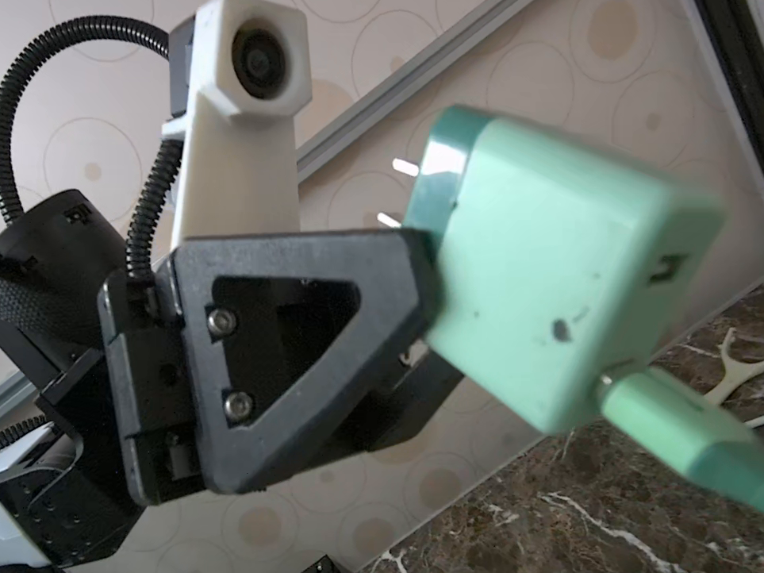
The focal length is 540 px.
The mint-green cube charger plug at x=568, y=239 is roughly 47 millimeters across.
